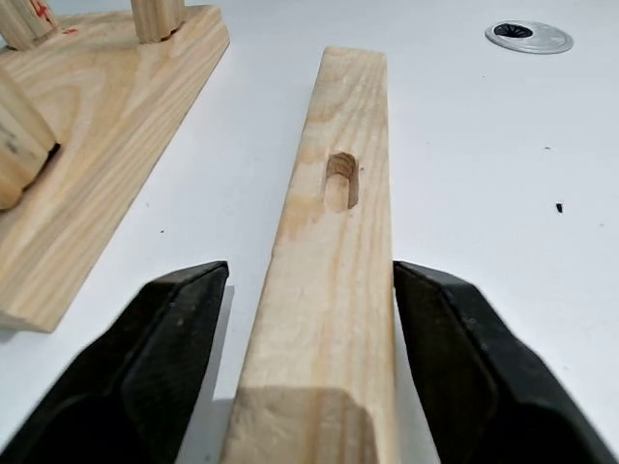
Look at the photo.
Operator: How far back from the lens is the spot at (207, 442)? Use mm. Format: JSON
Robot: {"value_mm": 83}
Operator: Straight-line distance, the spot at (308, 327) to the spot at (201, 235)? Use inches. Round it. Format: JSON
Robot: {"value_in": 3}
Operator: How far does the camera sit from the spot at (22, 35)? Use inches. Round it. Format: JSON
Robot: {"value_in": 7}
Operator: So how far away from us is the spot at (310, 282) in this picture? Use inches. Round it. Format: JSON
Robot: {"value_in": 3}
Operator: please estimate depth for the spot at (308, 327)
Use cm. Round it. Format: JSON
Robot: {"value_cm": 8}
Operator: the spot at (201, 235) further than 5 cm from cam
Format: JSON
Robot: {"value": true}
